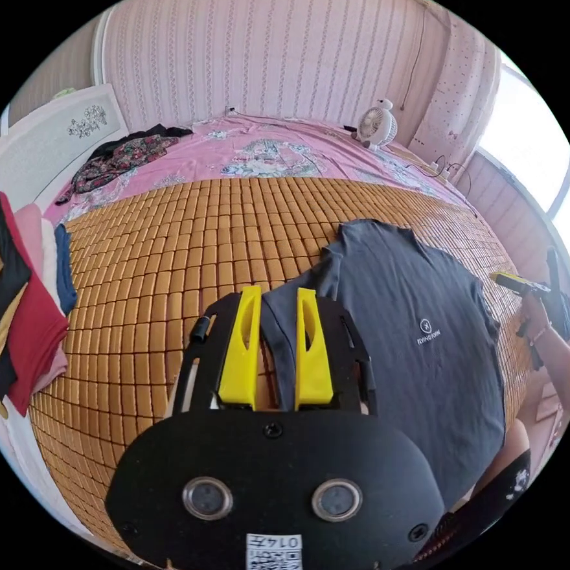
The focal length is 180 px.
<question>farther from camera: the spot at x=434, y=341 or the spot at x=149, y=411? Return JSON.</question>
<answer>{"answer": "spot at x=434, y=341"}</answer>
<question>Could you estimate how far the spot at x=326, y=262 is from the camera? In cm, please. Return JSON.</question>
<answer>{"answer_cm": 31.1}</answer>
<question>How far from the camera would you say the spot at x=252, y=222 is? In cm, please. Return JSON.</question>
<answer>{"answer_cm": 35.6}</answer>
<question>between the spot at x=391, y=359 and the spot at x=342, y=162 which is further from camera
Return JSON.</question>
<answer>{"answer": "spot at x=342, y=162"}</answer>
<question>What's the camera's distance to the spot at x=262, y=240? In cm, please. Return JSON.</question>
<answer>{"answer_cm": 33.1}</answer>
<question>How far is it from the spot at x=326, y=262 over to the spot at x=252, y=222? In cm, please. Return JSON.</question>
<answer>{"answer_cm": 16.8}</answer>
